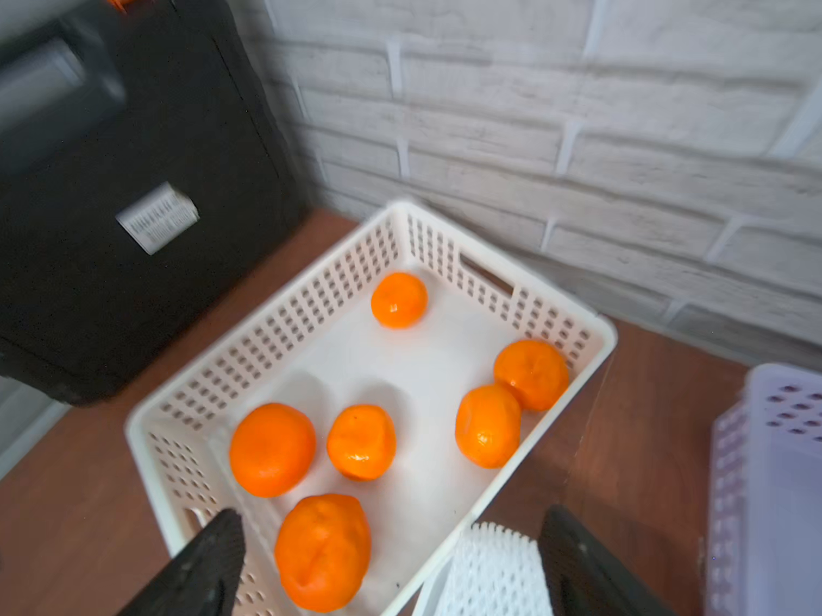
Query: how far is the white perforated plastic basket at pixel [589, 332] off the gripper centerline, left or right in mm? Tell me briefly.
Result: About 157 mm right.
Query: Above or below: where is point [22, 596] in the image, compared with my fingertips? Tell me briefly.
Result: In the image, point [22, 596] is below the fingertips.
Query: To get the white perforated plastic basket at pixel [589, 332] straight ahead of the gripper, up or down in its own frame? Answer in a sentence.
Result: Go down.
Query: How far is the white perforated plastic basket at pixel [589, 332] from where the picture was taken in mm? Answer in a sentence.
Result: I'd estimate 298 mm.
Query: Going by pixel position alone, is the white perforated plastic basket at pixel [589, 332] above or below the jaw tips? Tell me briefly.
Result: In the image, the white perforated plastic basket at pixel [589, 332] is above the jaw tips.
